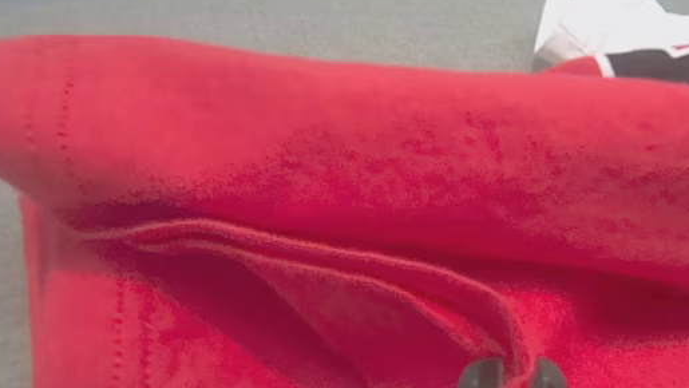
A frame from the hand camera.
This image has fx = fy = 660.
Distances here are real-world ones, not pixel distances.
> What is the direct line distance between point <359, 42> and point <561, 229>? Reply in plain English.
The real-world distance between point <359, 42> and point <561, 229> is approximately 16.9 cm.
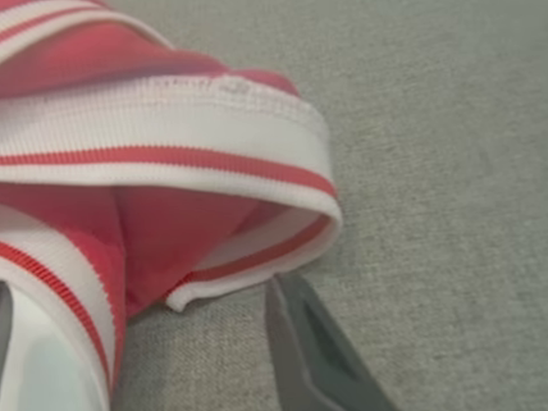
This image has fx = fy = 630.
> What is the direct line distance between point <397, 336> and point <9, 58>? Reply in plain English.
The real-world distance between point <397, 336> and point <9, 58> is approximately 9.6 cm.
